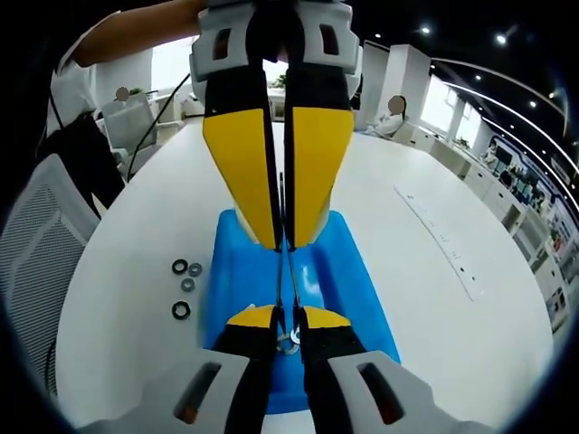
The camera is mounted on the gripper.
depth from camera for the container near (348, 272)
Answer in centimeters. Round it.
16
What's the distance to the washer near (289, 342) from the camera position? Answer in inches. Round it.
5
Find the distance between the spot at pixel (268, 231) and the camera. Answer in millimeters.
61
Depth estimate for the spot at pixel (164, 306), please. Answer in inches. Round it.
6
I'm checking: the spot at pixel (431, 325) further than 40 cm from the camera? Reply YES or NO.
NO
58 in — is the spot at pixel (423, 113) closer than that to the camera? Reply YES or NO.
NO
